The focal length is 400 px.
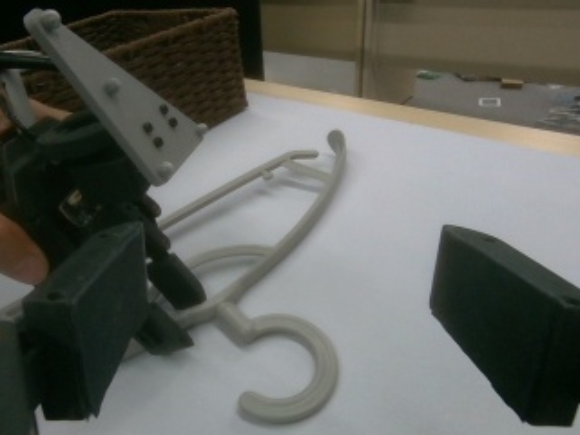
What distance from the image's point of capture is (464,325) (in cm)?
9.5

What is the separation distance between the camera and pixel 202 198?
1.088 feet

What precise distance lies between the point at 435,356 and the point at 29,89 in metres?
0.357

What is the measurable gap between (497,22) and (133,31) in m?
1.239

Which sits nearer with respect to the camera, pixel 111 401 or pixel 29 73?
pixel 111 401

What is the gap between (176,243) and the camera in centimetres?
30.6

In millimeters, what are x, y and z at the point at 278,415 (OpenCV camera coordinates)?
(-6, 97, 192)

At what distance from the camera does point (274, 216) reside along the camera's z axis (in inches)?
12.97

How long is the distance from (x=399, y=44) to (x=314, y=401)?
159.9 cm

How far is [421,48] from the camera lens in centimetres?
151.1

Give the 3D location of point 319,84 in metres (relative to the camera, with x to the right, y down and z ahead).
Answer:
(0.154, -0.707, 2.109)

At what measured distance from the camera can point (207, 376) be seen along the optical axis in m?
0.213

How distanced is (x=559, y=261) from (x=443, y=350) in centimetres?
11.4

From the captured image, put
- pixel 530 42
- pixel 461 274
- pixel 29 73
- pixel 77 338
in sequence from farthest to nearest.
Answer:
pixel 530 42 > pixel 29 73 > pixel 461 274 > pixel 77 338

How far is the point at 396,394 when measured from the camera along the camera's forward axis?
203 mm

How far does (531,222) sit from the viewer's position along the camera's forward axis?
12.13 inches

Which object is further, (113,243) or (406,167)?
(406,167)

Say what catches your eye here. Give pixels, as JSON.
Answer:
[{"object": "hanger", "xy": [305, 218]}]
